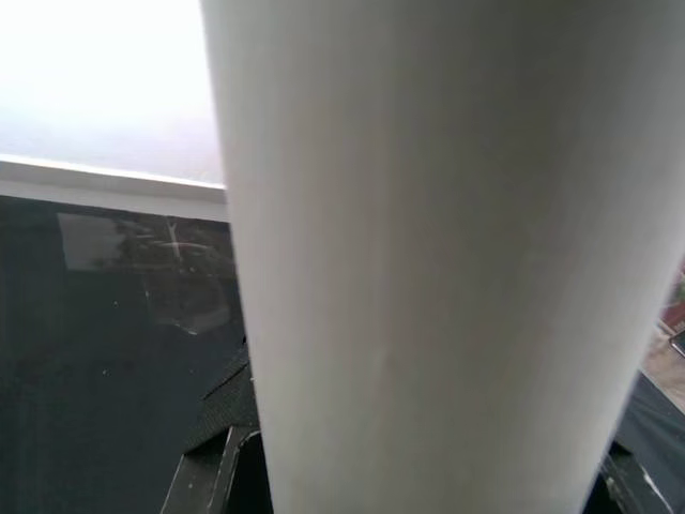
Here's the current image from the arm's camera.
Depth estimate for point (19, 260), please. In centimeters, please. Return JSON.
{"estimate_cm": 29.0}
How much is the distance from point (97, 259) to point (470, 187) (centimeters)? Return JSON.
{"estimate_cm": 34.5}
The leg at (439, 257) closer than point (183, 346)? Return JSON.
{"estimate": true}
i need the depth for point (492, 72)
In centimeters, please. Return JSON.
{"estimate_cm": 3.9}
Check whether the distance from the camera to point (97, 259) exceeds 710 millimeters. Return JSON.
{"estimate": false}
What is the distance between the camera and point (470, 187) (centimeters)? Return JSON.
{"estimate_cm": 4.2}
